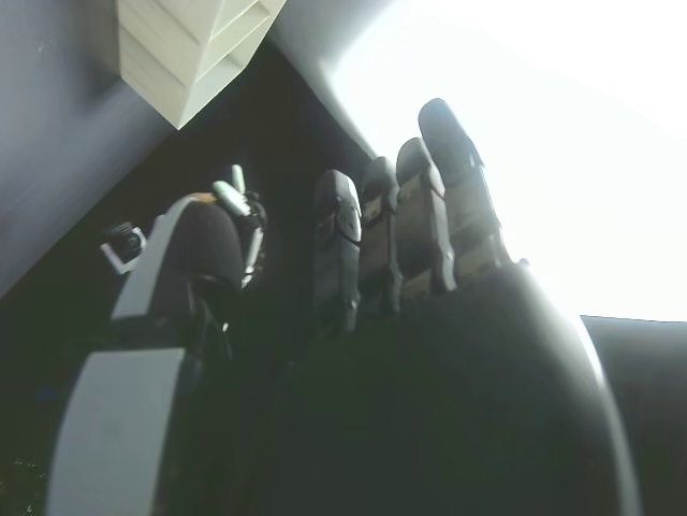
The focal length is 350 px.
Which is at a greater distance from the camera, the spot at x=93, y=244 or the spot at x=430, y=91? Answer: the spot at x=93, y=244
